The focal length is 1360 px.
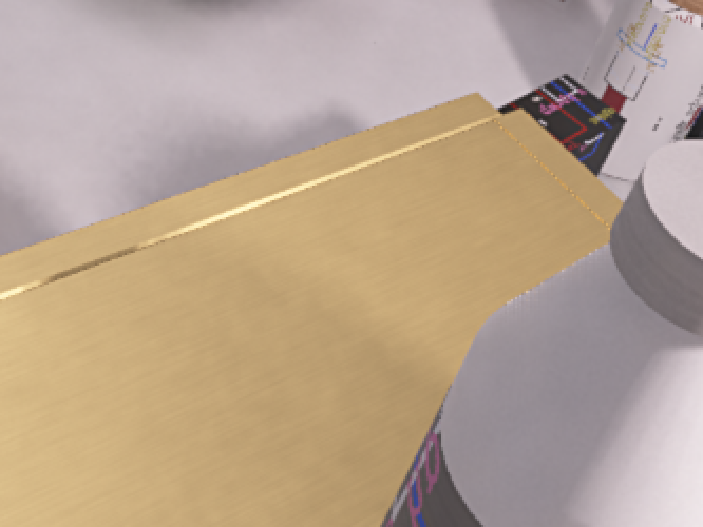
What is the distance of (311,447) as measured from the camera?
1.163 feet

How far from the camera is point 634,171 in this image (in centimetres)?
90.7

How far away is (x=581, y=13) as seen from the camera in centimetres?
105.0

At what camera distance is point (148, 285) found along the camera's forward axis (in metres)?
0.376

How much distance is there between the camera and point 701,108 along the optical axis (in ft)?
3.038

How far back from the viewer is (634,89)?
2.831 feet

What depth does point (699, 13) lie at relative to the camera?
2.685ft
